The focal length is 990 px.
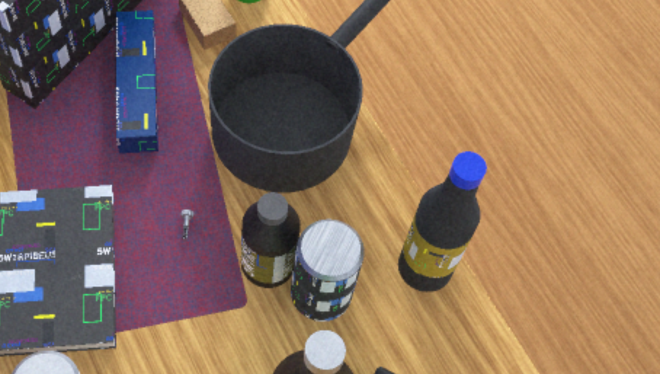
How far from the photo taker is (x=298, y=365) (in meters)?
0.80

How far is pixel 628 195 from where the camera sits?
212.6cm

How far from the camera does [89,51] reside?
3.912ft

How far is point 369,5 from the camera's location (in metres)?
1.13

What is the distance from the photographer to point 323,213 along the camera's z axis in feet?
3.69

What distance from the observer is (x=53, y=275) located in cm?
104.0

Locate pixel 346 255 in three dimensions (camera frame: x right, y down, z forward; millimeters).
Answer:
(16, 66, 971)

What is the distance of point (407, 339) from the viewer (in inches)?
42.00

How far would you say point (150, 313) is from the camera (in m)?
1.05

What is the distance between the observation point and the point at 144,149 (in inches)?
44.63
